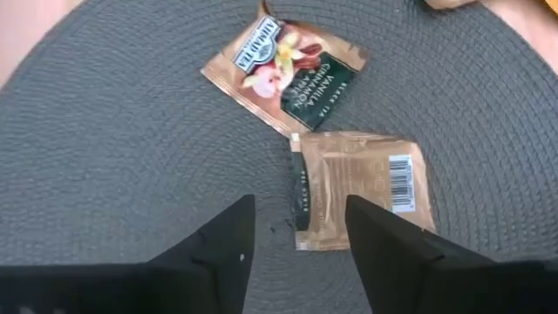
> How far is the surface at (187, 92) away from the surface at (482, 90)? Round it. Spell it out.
eighteen centimetres
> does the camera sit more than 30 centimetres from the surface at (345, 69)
no
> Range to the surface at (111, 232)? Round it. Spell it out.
sixteen centimetres
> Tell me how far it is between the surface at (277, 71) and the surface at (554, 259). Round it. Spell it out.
nineteen centimetres
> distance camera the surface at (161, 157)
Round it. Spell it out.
seventeen centimetres
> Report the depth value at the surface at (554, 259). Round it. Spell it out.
fifteen centimetres
